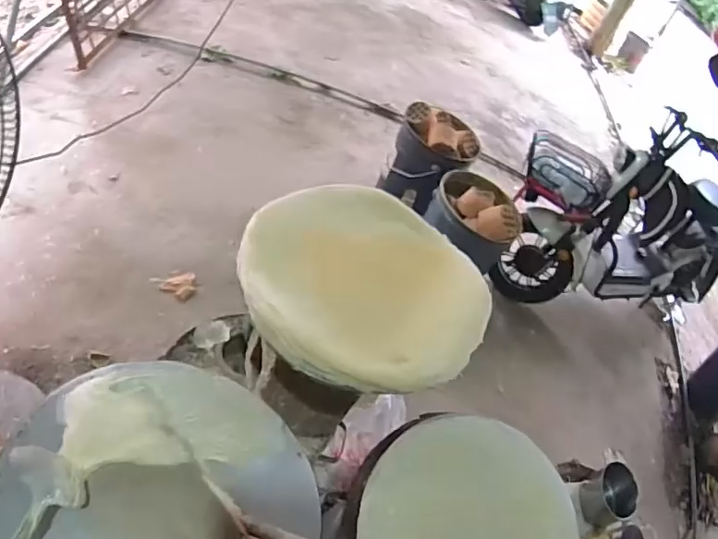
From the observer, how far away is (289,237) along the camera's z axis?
2.685 feet

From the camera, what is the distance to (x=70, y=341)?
146.6cm

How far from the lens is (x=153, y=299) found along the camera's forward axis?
1659 millimetres

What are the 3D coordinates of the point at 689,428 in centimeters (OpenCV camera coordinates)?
(174.2, 65.7, 246.2)

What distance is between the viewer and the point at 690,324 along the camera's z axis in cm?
296.6

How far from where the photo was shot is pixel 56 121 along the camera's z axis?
213.7 centimetres

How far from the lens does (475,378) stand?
2.028 meters

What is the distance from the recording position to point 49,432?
58.1 cm

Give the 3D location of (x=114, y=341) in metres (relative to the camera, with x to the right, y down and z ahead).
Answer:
(-0.692, 0.197, 1.495)

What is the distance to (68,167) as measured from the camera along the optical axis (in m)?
1.934

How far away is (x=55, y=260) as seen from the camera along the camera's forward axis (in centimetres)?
164.7

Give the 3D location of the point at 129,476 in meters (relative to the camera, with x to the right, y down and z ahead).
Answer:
(-0.254, 0.232, 0.569)

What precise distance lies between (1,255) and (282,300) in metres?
1.346
